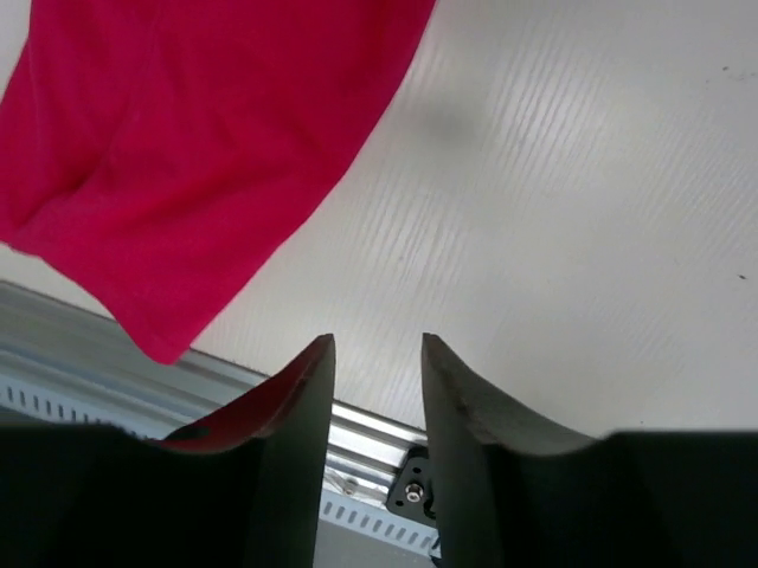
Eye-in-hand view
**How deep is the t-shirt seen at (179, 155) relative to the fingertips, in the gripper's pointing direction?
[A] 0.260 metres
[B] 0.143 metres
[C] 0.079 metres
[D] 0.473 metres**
[B]

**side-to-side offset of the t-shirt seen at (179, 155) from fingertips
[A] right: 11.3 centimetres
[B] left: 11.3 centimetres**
[B]

